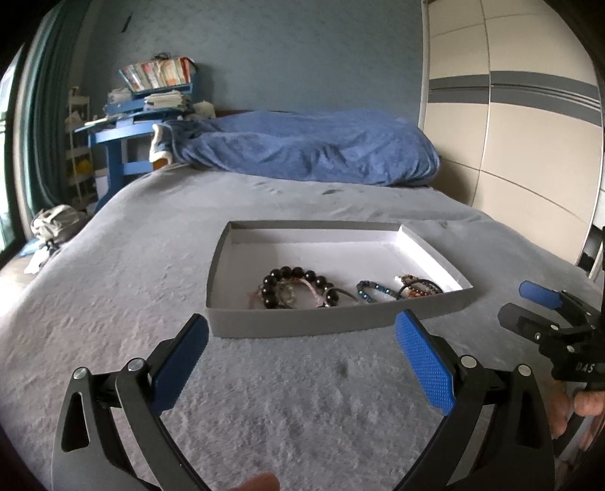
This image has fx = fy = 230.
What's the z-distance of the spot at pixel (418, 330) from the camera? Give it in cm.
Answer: 8.8
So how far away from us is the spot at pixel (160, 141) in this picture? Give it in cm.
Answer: 79.2
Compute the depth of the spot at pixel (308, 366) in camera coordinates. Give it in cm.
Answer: 17.1
